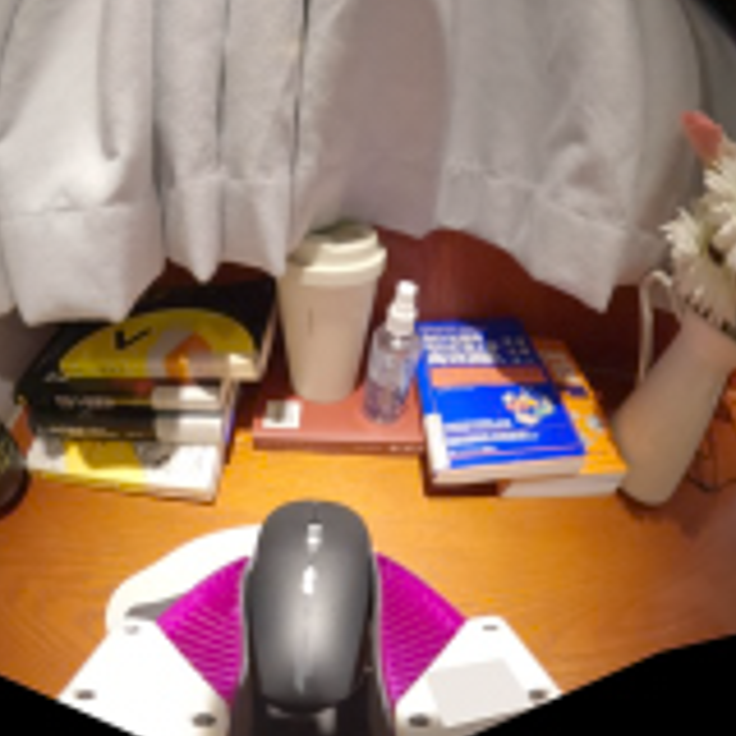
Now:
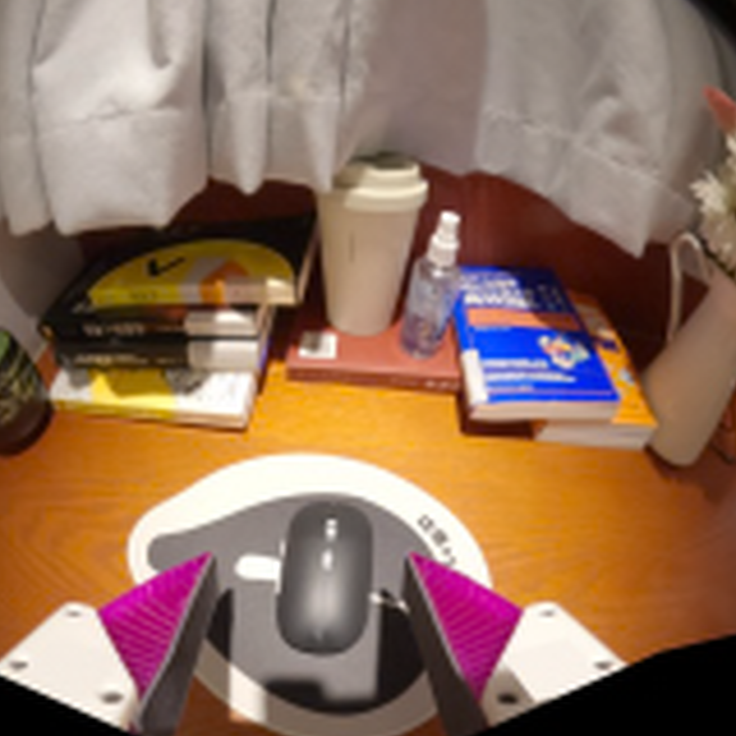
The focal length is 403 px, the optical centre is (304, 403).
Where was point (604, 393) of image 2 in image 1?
[570, 447]
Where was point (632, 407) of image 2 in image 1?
[601, 453]
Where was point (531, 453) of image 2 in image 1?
[496, 511]
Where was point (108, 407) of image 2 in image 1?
[81, 477]
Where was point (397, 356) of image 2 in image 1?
[360, 422]
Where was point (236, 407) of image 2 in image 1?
[204, 480]
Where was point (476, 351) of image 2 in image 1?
[438, 416]
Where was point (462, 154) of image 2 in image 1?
[422, 215]
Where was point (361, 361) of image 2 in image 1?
[324, 430]
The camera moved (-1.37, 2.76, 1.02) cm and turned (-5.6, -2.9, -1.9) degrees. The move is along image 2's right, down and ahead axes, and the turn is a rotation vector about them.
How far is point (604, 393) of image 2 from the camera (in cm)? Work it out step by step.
Same point in image 1: (570, 447)
Lens distortion: too large to triangulate
Estimated depth ~ 28.1 cm
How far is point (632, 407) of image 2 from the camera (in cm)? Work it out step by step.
Same point in image 1: (601, 453)
Lens distortion: too large to triangulate
Estimated depth ~ 29.8 cm
